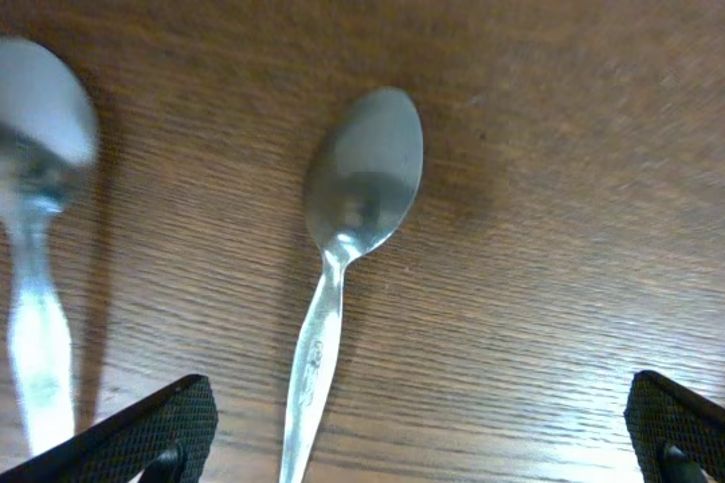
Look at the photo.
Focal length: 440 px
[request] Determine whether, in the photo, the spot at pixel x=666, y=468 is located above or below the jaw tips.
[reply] below
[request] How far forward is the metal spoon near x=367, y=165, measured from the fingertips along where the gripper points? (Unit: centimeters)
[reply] 3.9
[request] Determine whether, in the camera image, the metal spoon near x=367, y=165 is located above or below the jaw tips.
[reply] above
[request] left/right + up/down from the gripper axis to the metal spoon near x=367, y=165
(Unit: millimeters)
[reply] 14 left and 41 up
